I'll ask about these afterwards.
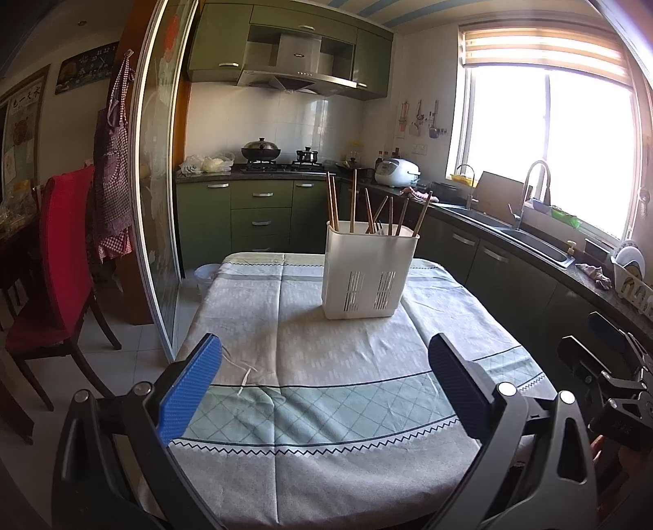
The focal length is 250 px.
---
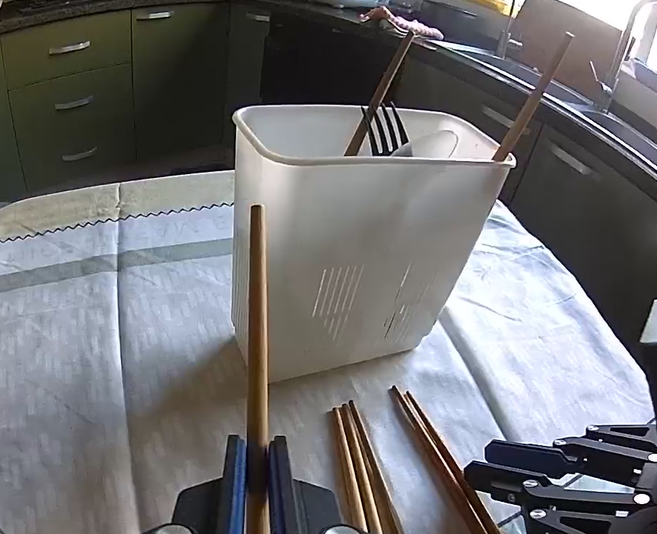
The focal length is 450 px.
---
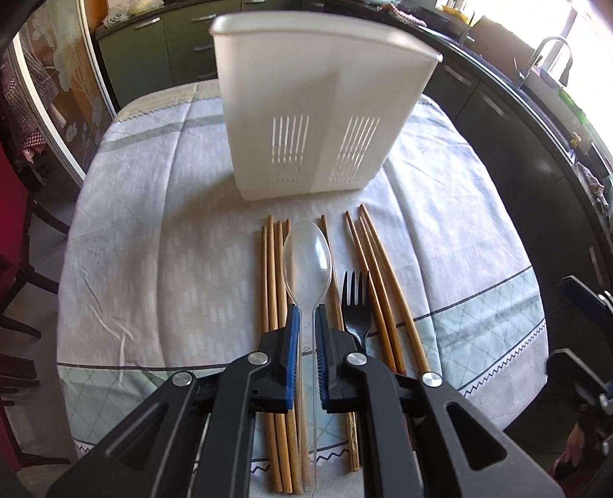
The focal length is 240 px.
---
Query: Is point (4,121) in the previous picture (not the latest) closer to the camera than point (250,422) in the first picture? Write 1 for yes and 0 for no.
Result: 0
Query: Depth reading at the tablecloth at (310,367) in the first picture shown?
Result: 32.3 centimeters
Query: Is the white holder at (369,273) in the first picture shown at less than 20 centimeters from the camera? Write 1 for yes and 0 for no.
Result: 0
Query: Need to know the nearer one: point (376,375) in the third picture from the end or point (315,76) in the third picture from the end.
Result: point (376,375) in the third picture from the end
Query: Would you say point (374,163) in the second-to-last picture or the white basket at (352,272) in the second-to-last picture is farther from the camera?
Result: the white basket at (352,272) in the second-to-last picture
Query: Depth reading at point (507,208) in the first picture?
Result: 115.2 centimeters
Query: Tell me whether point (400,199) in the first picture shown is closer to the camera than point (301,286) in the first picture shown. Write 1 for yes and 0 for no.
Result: 0
